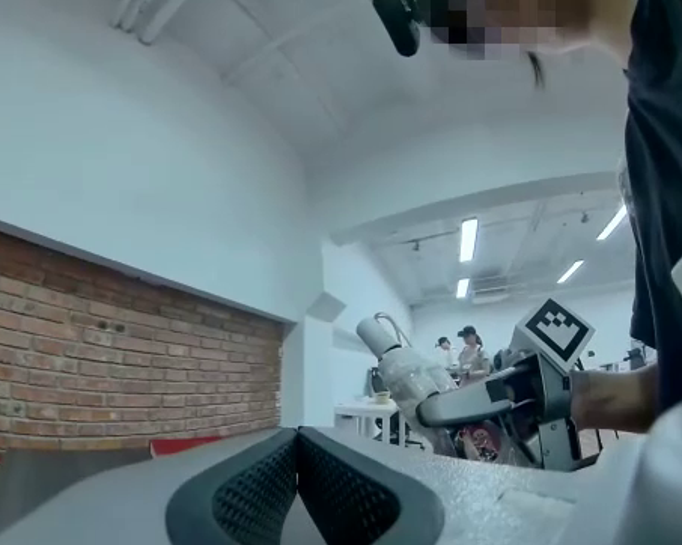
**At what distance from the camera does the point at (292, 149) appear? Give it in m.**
2.17 m

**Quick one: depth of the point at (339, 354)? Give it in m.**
2.37 m

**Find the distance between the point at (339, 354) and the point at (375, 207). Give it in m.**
1.54 m

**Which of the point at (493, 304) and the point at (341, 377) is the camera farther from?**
the point at (493, 304)

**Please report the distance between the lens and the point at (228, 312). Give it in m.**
1.18 m

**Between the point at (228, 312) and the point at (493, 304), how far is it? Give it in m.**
6.02 m

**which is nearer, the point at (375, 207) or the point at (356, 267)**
the point at (375, 207)

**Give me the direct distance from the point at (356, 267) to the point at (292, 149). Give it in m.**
1.57 m

